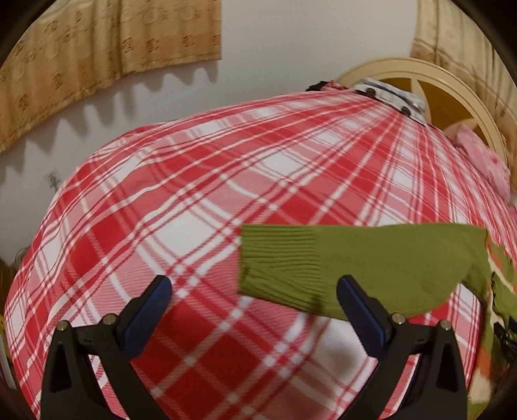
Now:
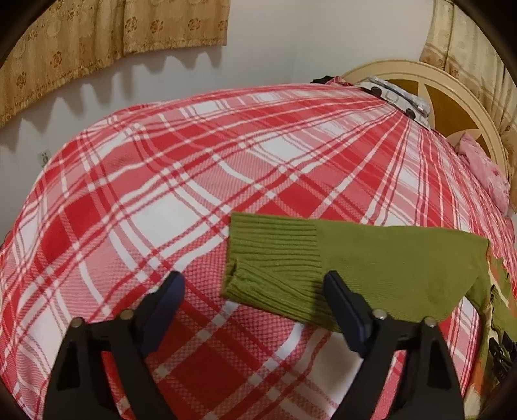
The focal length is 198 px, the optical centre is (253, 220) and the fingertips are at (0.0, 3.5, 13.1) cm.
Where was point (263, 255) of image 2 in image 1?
[270, 258]
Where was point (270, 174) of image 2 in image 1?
[272, 189]
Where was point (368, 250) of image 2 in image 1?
[361, 248]
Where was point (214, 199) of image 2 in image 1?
[226, 214]
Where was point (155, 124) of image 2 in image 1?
[165, 147]
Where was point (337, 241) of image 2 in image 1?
[332, 243]
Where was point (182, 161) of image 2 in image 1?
[194, 182]
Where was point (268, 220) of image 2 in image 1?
[273, 229]
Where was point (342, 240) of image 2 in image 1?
[337, 241]
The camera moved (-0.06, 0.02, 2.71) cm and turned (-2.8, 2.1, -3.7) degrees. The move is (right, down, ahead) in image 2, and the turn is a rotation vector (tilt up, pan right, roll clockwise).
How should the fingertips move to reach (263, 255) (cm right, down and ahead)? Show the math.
Match in image 1: (270, 258)
Lens distortion: small
Corrected for the turn = (270, 258) rotated by (2.8, -2.1, 3.7) degrees = (260, 249)
Parallax in y = 249 − 255 = -6 px, too small to triangulate
Depth ≈ 12.6 cm
Right of the camera = (x − centre x) × depth ÷ focal length = (263 − 253) × 12.6 ÷ 198 = 0.6 cm
Down from the camera = (y − centre y) × depth ÷ focal length = (255 − 220) × 12.6 ÷ 198 = 2.2 cm
From the fingertips = (right, down, depth) − fingertips = (0.6, 2.2, 12.6) − (0.0, 3.5, 13.1) = (0.6, -1.3, -0.5) cm
Would the fingertips close on that exact spot? maybe
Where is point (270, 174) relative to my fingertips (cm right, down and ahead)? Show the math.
Match in image 1: (272, 189)
Lens distortion: small
Corrected for the turn = (272, 189) rotated by (2.8, -2.1, 3.7) degrees = (267, 180)
Parallax in y = 180 − 174 = 6 px, too small to triangulate
Depth ≈ 18.1 cm
Right of the camera ≈ 1.7 cm
Down from the camera ≈ -4.3 cm
From the fingertips = (right, down, depth) − fingertips = (1.7, -4.3, 18.1) − (0.0, 3.5, 13.1) = (1.7, -7.8, 5.0) cm
Would the fingertips close on that exact spot? no
